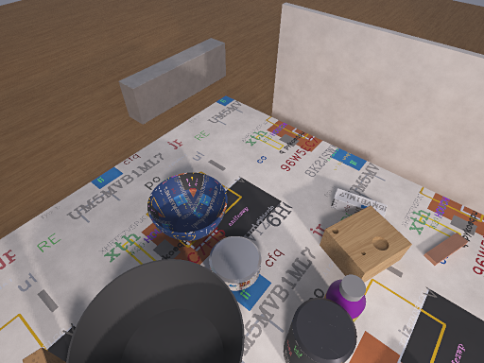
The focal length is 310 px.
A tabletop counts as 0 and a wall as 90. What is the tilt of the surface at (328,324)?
about 0°
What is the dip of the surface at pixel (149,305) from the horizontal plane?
about 70°
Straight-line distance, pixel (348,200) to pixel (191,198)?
about 30.1cm
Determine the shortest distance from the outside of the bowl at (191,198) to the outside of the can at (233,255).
about 2.0cm
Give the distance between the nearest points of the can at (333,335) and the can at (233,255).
about 9.0cm
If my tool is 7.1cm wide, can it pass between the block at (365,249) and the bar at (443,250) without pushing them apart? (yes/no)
no
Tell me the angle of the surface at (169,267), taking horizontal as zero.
about 85°
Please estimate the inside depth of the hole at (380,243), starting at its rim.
about 0.9cm
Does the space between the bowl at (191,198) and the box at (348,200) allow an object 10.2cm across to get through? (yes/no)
yes
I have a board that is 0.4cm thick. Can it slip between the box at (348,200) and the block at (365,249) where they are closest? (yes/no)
yes
